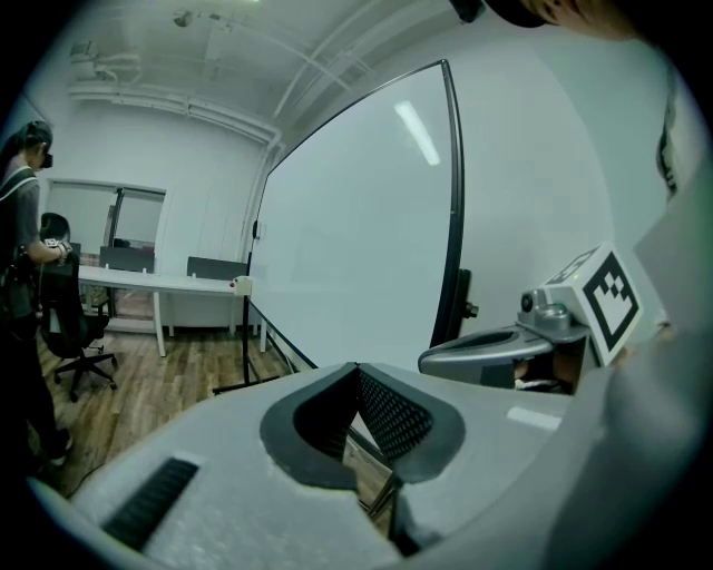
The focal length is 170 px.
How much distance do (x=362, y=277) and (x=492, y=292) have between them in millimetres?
524

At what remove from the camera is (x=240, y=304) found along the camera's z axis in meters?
2.056

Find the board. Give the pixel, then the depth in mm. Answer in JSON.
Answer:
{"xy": [344, 245], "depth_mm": 405}

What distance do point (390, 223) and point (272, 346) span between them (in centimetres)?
222.4

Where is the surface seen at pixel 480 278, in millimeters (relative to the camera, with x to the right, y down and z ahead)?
(474, -14, 564)

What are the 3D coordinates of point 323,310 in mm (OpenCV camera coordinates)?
(-92, 75, 447)

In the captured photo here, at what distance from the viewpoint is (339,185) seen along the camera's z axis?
44.0cm

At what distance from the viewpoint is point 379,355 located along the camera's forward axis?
1.039ft

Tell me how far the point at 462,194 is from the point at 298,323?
55.5 centimetres

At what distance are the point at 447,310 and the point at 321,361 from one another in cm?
36.0

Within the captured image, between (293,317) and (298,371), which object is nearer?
(293,317)

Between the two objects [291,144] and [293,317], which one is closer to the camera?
[293,317]

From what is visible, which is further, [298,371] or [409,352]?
[298,371]

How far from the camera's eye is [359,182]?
38.8cm

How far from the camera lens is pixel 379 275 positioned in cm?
33.2

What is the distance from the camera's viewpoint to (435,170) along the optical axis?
260mm

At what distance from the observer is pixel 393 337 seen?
0.985 feet

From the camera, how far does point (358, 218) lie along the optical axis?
0.380 meters
